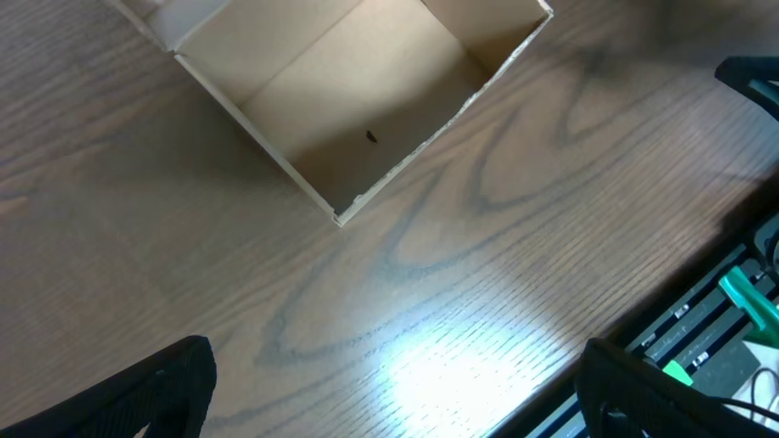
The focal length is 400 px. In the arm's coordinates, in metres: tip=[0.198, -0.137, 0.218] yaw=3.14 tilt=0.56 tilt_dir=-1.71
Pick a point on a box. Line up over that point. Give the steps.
Box: pixel (345, 78)
Going straight down, the gripper lands at: (366, 288)
Error right in the picture ≈ -0.020 m
Error up in the picture ≈ 0.177 m
Picture right, in the arm's axes = (cos(yaw), sin(yaw)) = (cos(3.14), sin(3.14)) = (-1.000, 0.002)
Picture up, in the arm's axes = (-sin(yaw), cos(yaw)) = (-0.002, -1.000)
Move = error right * picture right + error up * picture up = -0.020 * (-1.000, 0.002) + 0.177 * (-0.002, -1.000) = (0.020, -0.177) m
Goal = tip + move = (0.198, -0.137) + (0.020, -0.177) = (0.218, -0.314) m
Distance to move = sqrt(0.020^2 + (-0.177)^2) = 0.178 m
Lined up to begin with (within 0.02 m)? 0.178 >= 0.02, so no
